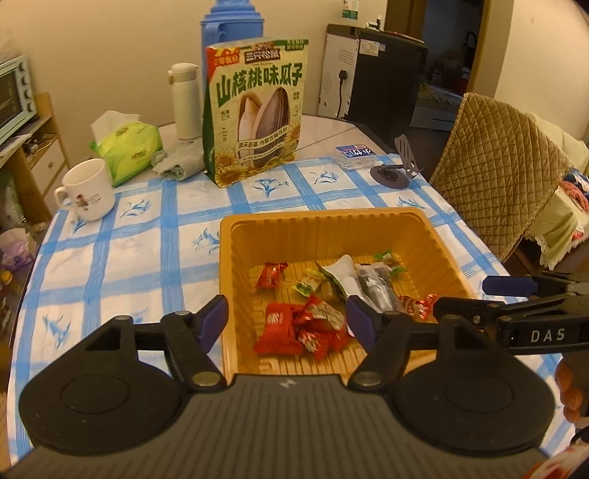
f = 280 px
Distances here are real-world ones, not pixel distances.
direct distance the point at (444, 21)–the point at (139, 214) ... 471.5 centimeters
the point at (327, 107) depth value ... 106.8 centimeters
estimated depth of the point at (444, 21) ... 270.2 centimeters
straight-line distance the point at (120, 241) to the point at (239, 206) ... 20.0 centimeters
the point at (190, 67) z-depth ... 50.6 centimeters
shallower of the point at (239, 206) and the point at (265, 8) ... the point at (239, 206)
